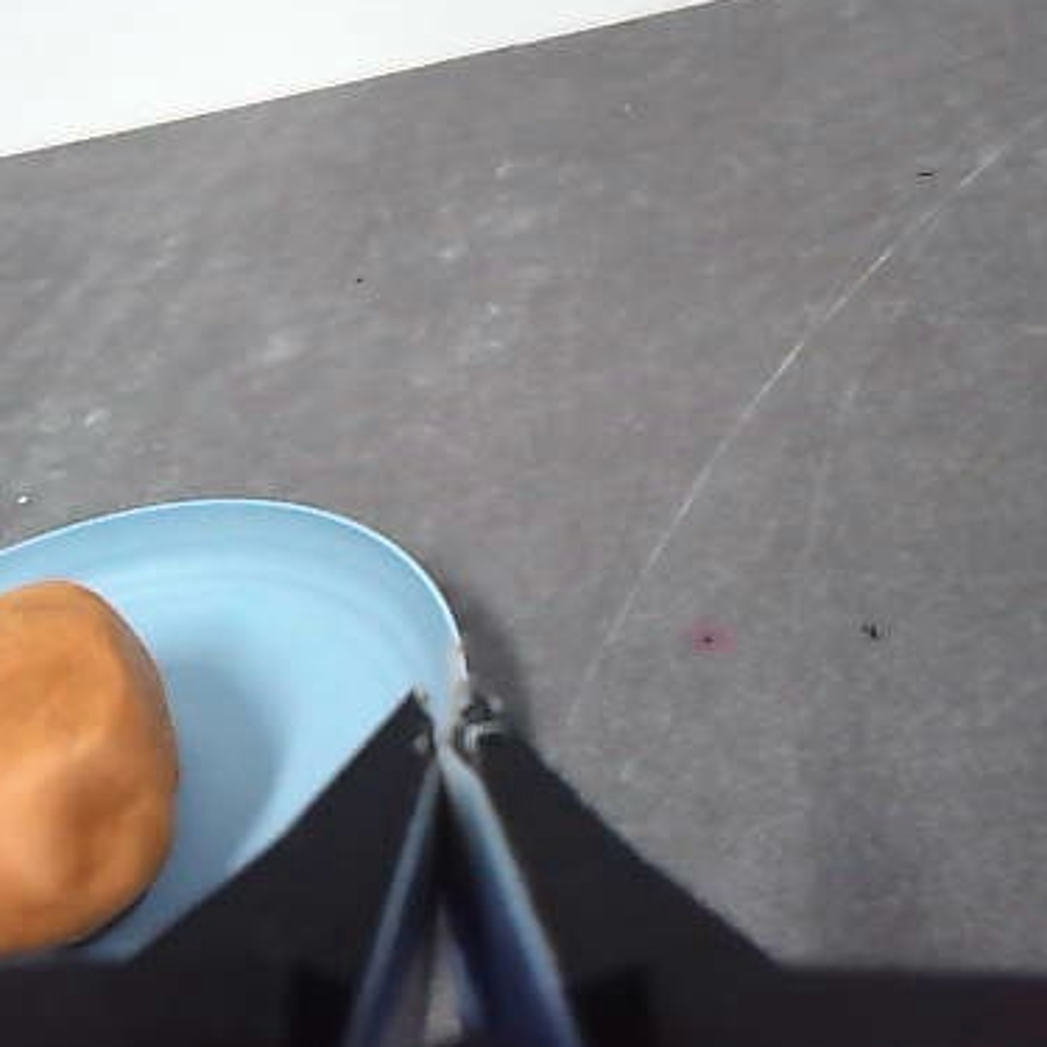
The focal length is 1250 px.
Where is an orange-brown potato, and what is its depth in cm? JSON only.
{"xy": [37, 718], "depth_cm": 24.7}
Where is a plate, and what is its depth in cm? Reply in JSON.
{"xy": [286, 618], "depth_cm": 33.9}
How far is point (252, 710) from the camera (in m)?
0.316
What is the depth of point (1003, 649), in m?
0.277
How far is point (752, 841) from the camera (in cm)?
25.2
